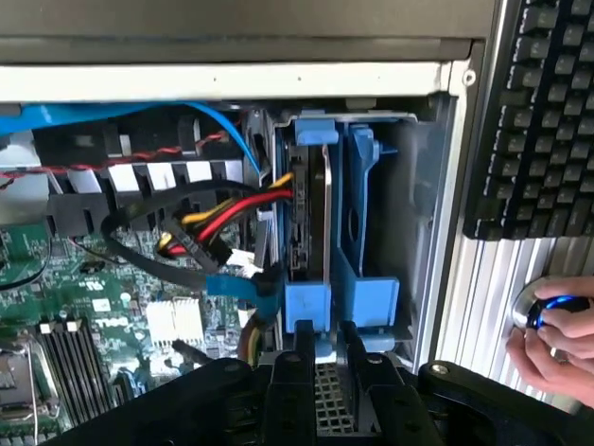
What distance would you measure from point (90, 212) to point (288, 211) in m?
0.122

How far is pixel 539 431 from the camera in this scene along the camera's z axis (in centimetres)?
7.5

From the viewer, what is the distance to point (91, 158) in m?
0.192

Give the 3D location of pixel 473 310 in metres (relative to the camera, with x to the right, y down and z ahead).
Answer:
(0.188, 0.093, 0.394)

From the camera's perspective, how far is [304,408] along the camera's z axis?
0.080 metres

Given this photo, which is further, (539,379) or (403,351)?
(539,379)

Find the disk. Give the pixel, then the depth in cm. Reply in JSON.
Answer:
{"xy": [311, 214], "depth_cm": 16.5}

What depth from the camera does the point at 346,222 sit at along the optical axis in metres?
0.213

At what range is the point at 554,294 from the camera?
357mm

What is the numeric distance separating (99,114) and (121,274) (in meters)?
0.207

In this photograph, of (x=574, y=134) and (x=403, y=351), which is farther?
(x=574, y=134)

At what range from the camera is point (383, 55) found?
12.8cm

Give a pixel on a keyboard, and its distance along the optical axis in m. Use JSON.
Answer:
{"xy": [548, 110], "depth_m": 0.282}

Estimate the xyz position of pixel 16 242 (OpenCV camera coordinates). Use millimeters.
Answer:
(-220, 16, 289)

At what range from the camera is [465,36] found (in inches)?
5.01

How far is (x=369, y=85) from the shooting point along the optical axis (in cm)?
13.1

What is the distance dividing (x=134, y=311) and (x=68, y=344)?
6.7 cm

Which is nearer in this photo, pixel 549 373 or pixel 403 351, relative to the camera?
pixel 403 351

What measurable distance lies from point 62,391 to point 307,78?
367 mm
